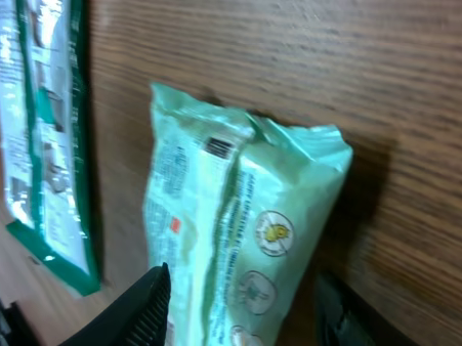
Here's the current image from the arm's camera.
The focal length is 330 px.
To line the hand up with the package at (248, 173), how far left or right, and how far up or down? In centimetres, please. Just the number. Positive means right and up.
0.2, 2.9

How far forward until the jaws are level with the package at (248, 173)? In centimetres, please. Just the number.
1.3

